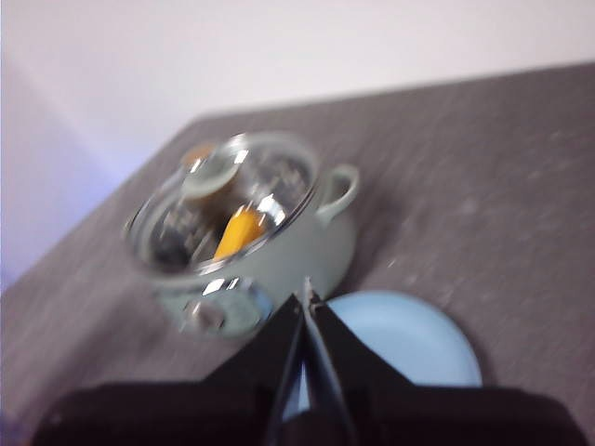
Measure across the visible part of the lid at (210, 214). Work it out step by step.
Real span ≈ 22.2 cm
Opposite edges: (154, 271), (290, 135)
Span in pixels = √((290 − 154)² + (271 − 135)²) = 192 px
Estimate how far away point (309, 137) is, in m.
0.795
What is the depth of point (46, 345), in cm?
61.4
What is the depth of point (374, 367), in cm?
8.6
